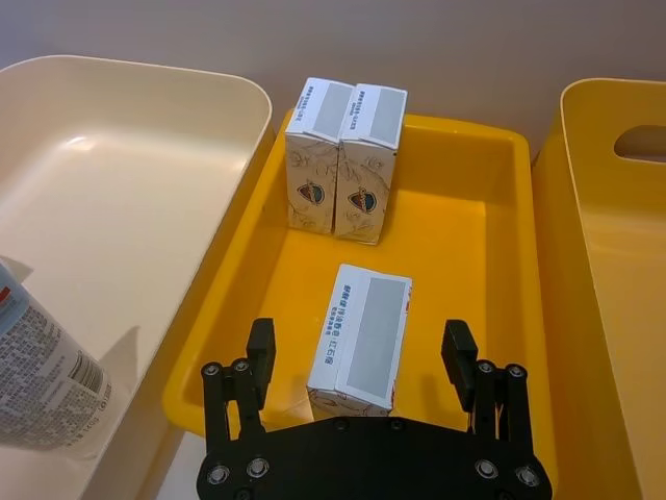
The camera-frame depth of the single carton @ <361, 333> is 17.4cm.
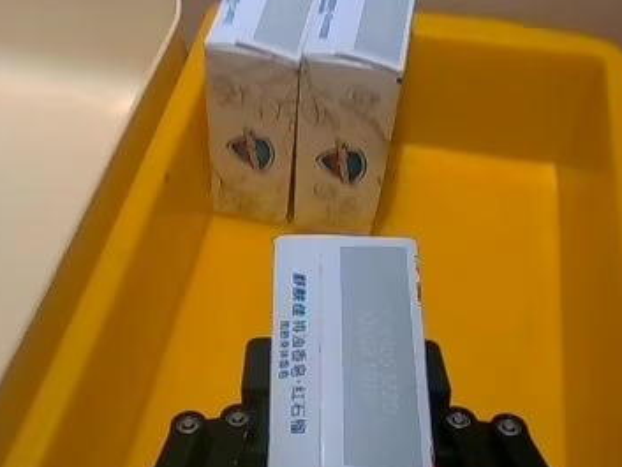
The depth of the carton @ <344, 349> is 15.0cm.
